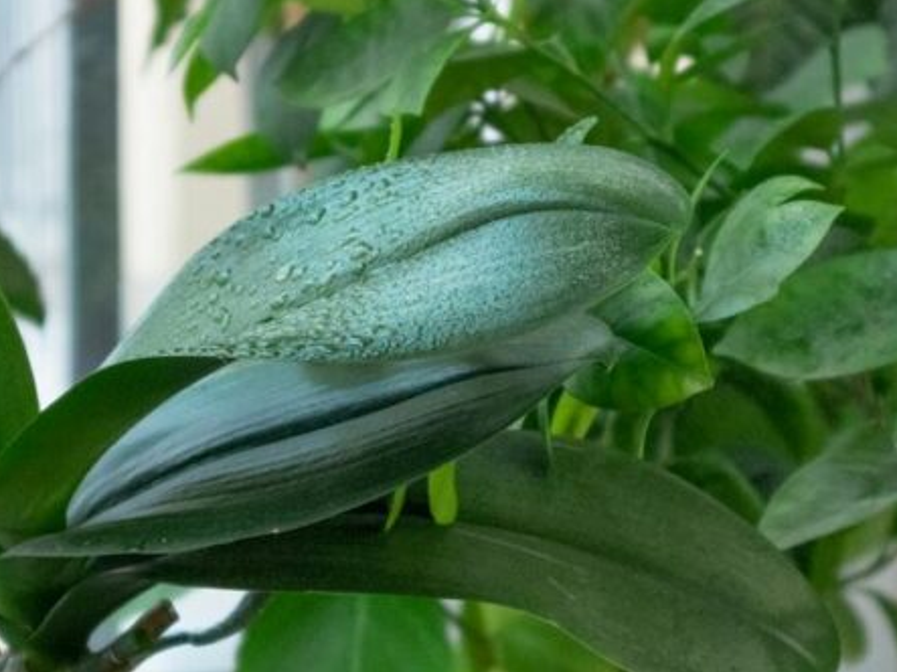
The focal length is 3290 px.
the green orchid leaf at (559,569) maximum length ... 16.7cm.
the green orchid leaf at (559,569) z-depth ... 72.1cm.
